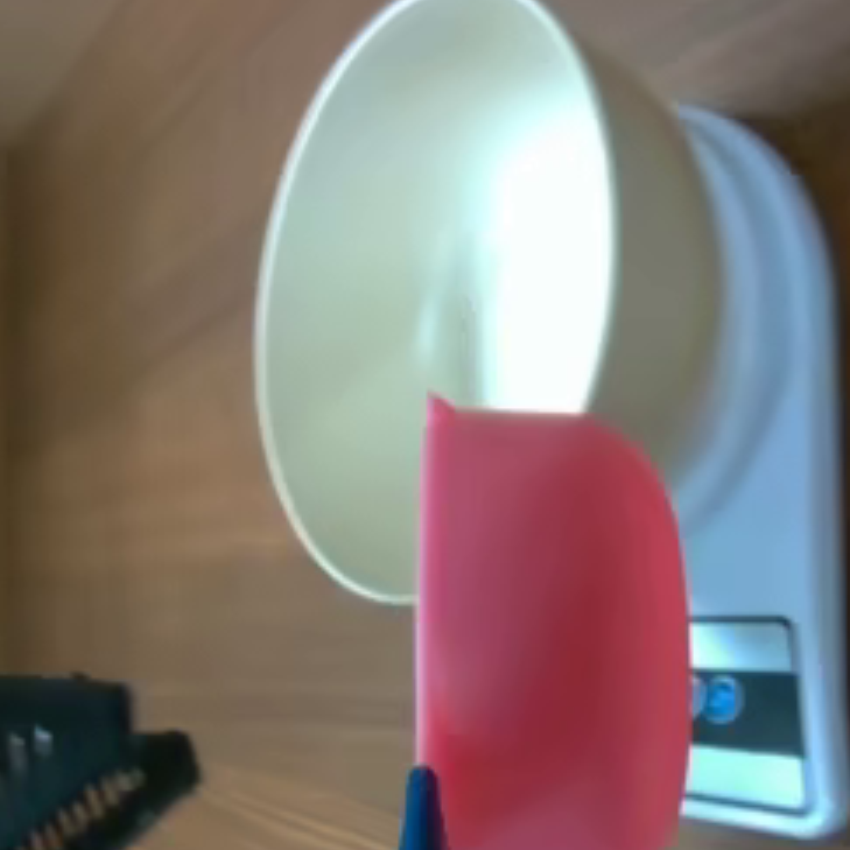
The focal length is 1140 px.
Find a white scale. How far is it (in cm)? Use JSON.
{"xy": [760, 473], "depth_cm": 31.1}
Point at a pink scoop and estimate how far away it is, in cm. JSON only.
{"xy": [550, 592], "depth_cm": 13.3}
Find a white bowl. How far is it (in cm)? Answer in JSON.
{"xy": [491, 264], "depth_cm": 37.4}
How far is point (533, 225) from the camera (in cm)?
35.5
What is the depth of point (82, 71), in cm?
83.4
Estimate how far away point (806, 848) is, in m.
0.329
